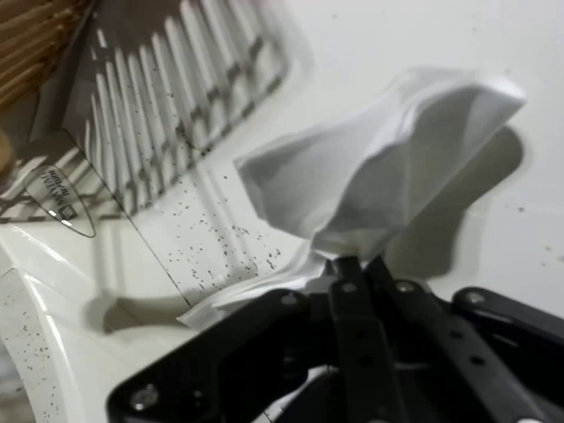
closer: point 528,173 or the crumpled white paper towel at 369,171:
the crumpled white paper towel at 369,171
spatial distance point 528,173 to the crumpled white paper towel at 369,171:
0.06 metres
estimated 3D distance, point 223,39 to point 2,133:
0.13 metres
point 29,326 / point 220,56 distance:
0.23 metres
